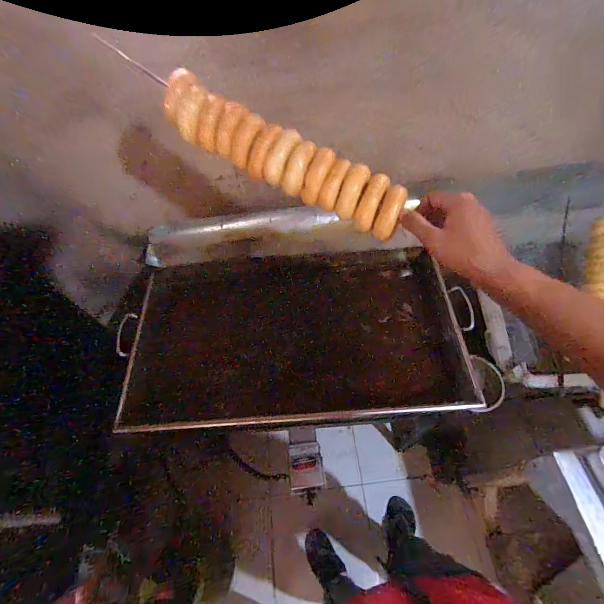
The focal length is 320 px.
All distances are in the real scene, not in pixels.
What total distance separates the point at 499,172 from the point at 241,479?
0.942 metres

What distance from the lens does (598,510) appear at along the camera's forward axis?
68.2 cm

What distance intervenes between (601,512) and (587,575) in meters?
0.138

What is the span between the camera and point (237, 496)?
0.801 meters

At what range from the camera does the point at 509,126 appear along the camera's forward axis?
61.1cm

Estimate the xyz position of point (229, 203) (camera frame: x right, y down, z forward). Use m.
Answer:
(-0.212, -0.290, 0.931)

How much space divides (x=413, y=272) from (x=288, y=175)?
0.520 metres

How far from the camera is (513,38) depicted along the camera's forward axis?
53.7cm

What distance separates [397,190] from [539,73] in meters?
0.387

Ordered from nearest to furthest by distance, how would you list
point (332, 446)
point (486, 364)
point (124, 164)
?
point (124, 164), point (486, 364), point (332, 446)

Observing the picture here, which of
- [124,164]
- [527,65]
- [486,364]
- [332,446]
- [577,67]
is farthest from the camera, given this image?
[332,446]

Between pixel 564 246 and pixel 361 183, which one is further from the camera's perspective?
pixel 564 246

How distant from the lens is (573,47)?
1.535 ft

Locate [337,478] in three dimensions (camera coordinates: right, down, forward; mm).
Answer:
(154, 760, 1370)

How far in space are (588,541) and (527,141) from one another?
0.842m

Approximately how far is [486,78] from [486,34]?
0.068 metres

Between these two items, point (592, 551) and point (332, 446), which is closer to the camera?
point (592, 551)

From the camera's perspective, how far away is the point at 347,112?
0.812 metres

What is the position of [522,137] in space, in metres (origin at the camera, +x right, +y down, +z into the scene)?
(0.415, -0.311, 0.598)

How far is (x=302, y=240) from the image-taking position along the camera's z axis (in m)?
0.850

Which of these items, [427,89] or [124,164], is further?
[124,164]

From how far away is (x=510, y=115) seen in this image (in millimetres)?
599

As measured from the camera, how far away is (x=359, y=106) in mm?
789
